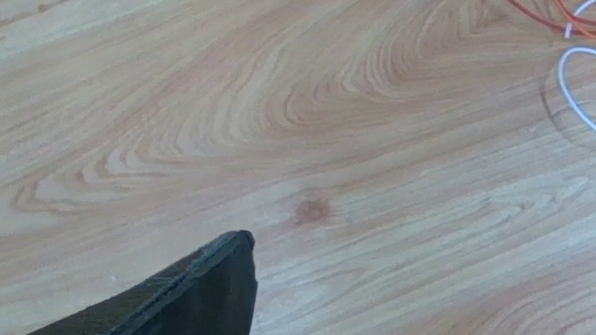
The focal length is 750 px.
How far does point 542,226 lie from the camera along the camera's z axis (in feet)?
1.140

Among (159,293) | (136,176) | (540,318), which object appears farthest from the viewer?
(136,176)

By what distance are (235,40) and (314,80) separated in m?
0.042

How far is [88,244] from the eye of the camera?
0.368m

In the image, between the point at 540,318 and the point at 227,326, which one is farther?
the point at 540,318

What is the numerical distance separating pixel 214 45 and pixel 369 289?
138 millimetres

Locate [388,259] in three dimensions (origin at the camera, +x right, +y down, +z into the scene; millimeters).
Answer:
(44, 44, 354)

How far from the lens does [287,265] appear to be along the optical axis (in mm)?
358

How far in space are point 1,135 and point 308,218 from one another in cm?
14.5

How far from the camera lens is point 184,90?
37.0 cm

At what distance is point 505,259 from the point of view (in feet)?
1.142

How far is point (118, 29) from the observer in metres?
0.375

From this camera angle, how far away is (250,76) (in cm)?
36.7

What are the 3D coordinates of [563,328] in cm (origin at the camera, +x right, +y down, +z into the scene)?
(12.7, 7.8, 34.3)

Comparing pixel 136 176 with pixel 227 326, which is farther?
pixel 136 176

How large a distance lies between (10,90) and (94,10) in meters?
0.053

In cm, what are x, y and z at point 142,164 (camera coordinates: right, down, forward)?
(-7.0, -0.1, 36.9)

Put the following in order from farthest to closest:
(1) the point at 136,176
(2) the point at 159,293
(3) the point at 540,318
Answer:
(1) the point at 136,176 → (3) the point at 540,318 → (2) the point at 159,293

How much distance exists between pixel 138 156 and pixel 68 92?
0.044m

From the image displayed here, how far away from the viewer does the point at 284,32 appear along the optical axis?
368 mm

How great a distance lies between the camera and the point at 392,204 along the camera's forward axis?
35.6 centimetres
